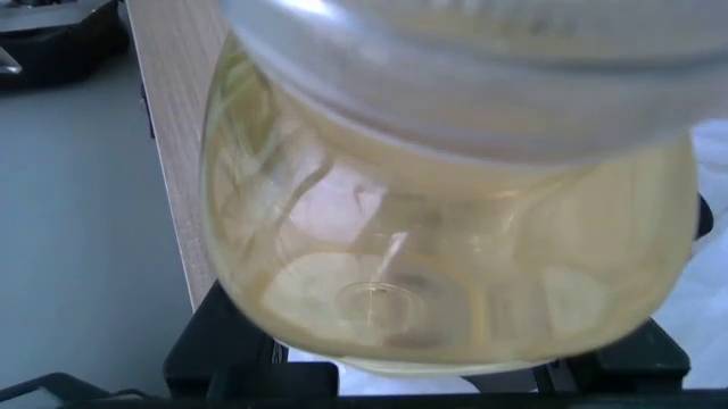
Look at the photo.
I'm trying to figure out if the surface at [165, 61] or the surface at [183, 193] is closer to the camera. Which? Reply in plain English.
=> That's the surface at [183, 193].
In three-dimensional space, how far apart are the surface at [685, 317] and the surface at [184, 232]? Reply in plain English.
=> It's about 27.8cm.
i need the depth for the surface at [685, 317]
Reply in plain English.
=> 19.1cm or so.
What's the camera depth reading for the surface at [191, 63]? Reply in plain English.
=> That's 33.7cm.
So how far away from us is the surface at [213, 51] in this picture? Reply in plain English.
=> Close to 35.5cm.
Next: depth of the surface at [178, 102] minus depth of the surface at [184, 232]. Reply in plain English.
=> The gap is 7.6cm.
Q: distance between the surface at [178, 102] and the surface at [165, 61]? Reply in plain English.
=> About 6.1cm, straight-line.
